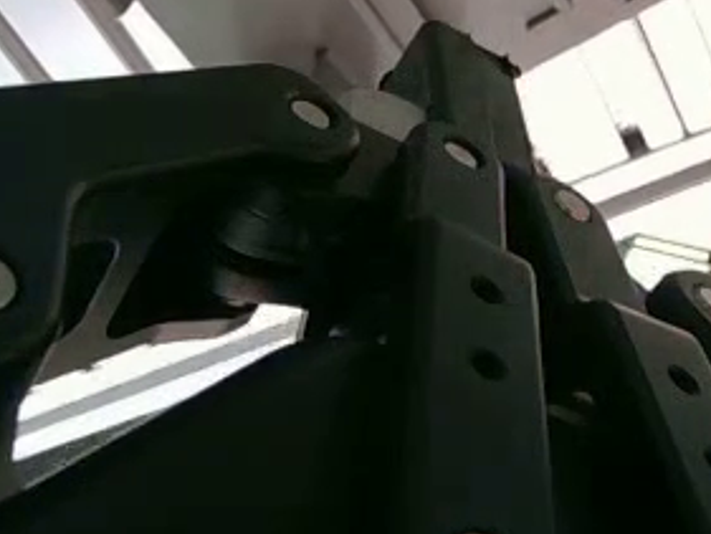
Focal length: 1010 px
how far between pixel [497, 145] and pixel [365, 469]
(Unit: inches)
2.7 inches
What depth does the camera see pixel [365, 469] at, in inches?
3.2 inches
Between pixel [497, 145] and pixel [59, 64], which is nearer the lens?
pixel [497, 145]
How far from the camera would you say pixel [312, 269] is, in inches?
4.5 inches
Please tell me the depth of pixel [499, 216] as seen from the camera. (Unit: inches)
4.6 inches
